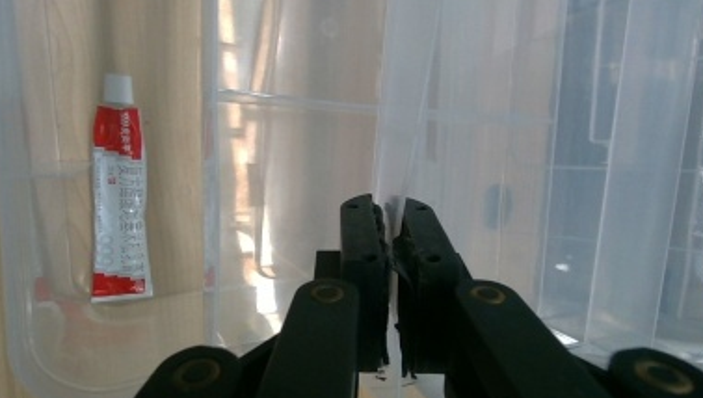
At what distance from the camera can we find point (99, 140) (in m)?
0.227

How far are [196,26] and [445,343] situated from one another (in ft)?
0.835

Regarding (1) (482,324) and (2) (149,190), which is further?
(2) (149,190)

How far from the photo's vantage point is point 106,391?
0.256m

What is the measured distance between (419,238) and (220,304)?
239mm

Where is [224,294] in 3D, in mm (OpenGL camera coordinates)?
(-92, -69, -289)

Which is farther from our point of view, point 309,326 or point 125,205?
point 125,205

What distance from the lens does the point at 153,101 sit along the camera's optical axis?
25.0 cm

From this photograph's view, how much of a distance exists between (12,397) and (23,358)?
0.023 metres

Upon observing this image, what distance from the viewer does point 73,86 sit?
227 mm

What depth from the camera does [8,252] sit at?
22.0 cm

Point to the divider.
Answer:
[391, 99]

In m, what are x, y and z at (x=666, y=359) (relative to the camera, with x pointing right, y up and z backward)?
(0.045, -0.023, -0.058)

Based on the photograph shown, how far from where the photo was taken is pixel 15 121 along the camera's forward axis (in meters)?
0.215

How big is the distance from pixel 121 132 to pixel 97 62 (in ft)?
0.145

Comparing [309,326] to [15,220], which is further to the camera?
[15,220]

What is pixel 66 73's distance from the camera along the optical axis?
8.82 inches

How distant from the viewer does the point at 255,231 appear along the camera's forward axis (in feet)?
0.955
